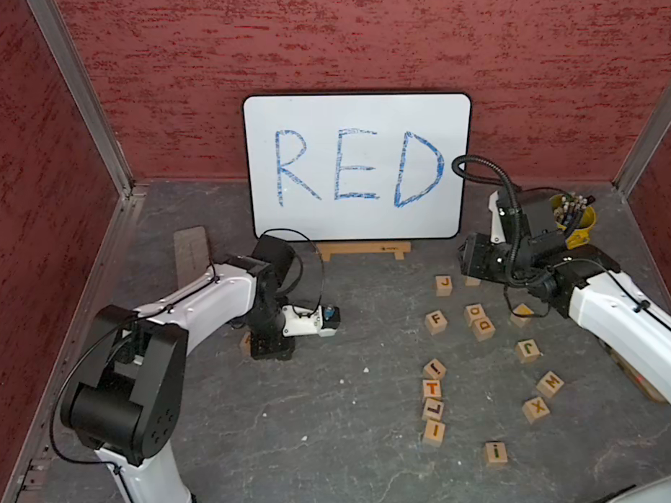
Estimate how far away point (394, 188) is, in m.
1.014
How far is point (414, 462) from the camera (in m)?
0.841
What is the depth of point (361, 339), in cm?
98.0
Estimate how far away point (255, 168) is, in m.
0.988
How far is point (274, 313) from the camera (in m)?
0.798
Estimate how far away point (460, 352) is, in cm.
96.6
